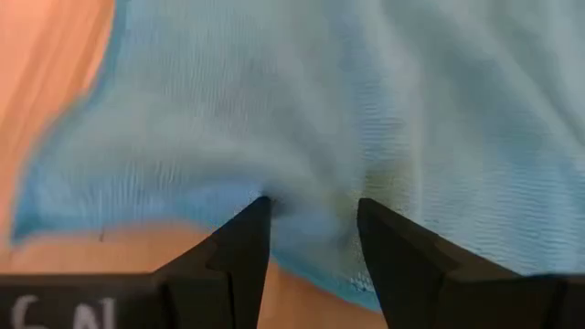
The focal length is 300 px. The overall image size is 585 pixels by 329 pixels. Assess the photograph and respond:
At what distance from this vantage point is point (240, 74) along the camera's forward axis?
0.122 meters

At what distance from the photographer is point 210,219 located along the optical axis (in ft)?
0.365

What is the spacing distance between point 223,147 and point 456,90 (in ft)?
0.330

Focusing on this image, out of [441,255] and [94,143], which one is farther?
[94,143]

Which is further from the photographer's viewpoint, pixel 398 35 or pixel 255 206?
pixel 398 35

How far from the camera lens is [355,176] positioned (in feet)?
0.381

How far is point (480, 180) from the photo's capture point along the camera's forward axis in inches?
4.68

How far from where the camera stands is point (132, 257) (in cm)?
10.8

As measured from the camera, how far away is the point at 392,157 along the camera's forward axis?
0.118 meters

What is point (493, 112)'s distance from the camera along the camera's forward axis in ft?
0.405

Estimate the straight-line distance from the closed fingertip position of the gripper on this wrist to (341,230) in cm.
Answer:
1.1

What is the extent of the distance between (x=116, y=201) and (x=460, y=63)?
0.152 meters

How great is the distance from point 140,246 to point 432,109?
0.128 m

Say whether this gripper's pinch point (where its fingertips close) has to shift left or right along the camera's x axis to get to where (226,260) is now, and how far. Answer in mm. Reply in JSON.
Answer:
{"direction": "left", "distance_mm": 24}

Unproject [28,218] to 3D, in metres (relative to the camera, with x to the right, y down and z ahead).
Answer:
(-0.097, 0.020, 0.109)

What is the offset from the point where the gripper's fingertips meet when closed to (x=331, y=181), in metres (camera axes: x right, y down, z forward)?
(0.005, -0.012, 0.006)

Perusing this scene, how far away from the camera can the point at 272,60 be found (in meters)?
0.124

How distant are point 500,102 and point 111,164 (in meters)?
0.160

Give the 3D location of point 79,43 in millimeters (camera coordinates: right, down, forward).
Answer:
(-89, -51, 124)

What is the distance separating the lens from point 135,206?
0.366 ft

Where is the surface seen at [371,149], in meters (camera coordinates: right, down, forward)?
(0.032, -0.006, 0.118)

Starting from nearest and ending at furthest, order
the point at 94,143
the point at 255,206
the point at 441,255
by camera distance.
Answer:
the point at 441,255 < the point at 255,206 < the point at 94,143

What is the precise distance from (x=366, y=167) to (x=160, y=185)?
8.0 cm

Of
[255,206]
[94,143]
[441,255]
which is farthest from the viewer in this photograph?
[94,143]

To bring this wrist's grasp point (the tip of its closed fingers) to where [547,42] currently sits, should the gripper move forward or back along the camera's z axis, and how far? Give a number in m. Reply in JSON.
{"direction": "forward", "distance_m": 0.021}
